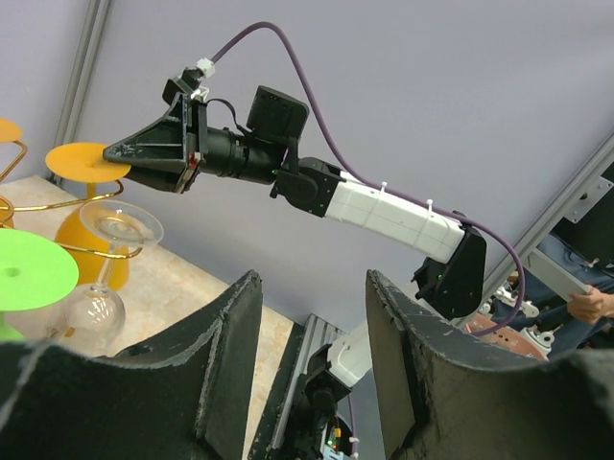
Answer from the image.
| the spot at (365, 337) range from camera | 574 millimetres. |
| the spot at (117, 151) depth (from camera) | 376 millimetres. |
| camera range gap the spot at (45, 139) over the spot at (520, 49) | 172 millimetres. |
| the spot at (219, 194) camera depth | 880 millimetres. |
